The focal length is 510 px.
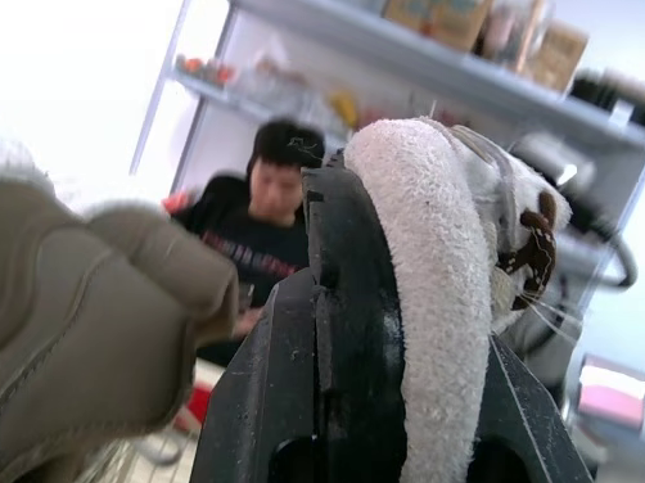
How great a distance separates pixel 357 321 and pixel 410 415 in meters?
0.012

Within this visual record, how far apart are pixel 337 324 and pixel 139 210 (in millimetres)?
175

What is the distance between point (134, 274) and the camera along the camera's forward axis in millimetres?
128

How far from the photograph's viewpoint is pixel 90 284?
116 millimetres

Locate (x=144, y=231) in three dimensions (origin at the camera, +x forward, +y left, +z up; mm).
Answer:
(209, 74, 4)

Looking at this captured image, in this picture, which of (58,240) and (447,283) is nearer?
(447,283)

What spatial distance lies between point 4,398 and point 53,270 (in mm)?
31

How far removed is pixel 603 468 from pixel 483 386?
1.116ft

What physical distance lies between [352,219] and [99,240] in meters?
0.089

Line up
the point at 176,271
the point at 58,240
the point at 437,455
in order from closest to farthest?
the point at 437,455 < the point at 58,240 < the point at 176,271

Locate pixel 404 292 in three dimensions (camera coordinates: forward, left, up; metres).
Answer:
(0.062, -0.010, -0.006)

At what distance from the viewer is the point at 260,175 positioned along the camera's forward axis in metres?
1.192

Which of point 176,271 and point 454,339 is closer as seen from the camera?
point 454,339

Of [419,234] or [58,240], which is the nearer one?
[419,234]

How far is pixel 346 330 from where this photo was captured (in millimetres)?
62

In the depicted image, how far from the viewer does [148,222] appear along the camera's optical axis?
21.2 centimetres

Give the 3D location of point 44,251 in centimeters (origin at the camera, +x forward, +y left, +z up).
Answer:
(11.6, 6.5, -0.2)

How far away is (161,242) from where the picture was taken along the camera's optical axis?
0.208 m

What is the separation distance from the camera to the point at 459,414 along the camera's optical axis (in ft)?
0.187

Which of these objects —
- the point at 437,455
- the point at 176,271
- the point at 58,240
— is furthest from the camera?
the point at 176,271

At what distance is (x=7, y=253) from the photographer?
0.365 ft

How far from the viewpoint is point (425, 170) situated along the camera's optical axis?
0.069 m

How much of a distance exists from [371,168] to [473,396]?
1.32 inches
